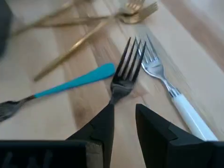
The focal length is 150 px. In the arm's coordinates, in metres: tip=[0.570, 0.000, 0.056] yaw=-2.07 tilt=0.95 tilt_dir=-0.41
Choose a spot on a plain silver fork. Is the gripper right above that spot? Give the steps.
Plain silver fork: pixel (125, 70)
Where the gripper would land: (127, 130)
Error right in the image ~ 0.002 m
Error up in the image ~ 0.070 m
Image right, in the arm's axes = (cos(yaw), sin(yaw)) = (cos(-2.07), sin(-2.07)) = (-0.479, -0.878)
Image up, in the arm's axes = (-sin(yaw), cos(yaw)) = (0.878, -0.479)
Move = error right * image right + error up * image up = 0.002 * (-0.479, -0.878) + 0.070 * (0.878, -0.479) = (0.061, -0.035) m
Target = tip + move = (0.570, 0.000) + (0.061, -0.035) = (0.631, -0.035) m
Length of the move = sqrt(0.061**2 + (-0.035)**2) = 0.070 m
Lined up (within 0.02 m)? 0.070 >= 0.02, so no
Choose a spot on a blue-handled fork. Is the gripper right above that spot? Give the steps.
Blue-handled fork: pixel (73, 82)
Where the gripper would land: (127, 130)
Error right in the image ~ -0.060 m
Error up in the image ~ 0.056 m
Image right, in the arm's axes = (cos(yaw), sin(yaw)) = (cos(-2.07), sin(-2.07)) = (-0.479, -0.878)
Image up, in the arm's axes = (-sin(yaw), cos(yaw)) = (0.878, -0.479)
Move = error right * image right + error up * image up = -0.060 * (-0.479, -0.878) + 0.056 * (0.878, -0.479) = (0.078, 0.026) m
Target = tip + move = (0.570, 0.000) + (0.078, 0.026) = (0.648, 0.026) m
Length of the move = sqrt(0.078**2 + 0.026**2) = 0.082 m
Lined up (within 0.02 m)? 0.082 >= 0.02, so no
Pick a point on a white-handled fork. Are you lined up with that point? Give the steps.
White-handled fork: pixel (178, 100)
Where the gripper would land: (127, 130)
Error right in the image ~ 0.053 m
Error up in the image ~ 0.026 m
Image right, in the arm's axes = (cos(yaw), sin(yaw)) = (cos(-2.07), sin(-2.07)) = (-0.479, -0.878)
Image up, in the arm's axes = (-sin(yaw), cos(yaw)) = (0.878, -0.479)
Move = error right * image right + error up * image up = 0.053 * (-0.479, -0.878) + 0.026 * (0.878, -0.479) = (-0.003, -0.059) m
Target = tip + move = (0.570, 0.000) + (-0.003, -0.059) = (0.567, -0.059) m
Length of the move = sqrt((-0.003)**2 + (-0.059)**2) = 0.059 m
Lined up (within 0.02 m)? 0.059 >= 0.02, so no
